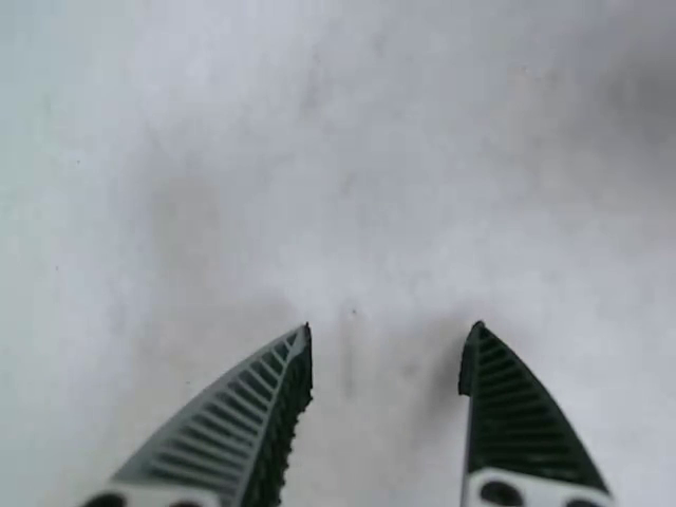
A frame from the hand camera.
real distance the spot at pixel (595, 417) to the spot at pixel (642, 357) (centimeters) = 2
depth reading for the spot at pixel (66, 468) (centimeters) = 18
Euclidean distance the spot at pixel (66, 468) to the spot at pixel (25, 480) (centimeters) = 2
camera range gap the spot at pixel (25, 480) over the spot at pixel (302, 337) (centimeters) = 5
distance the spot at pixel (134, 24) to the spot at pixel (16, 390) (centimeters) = 15
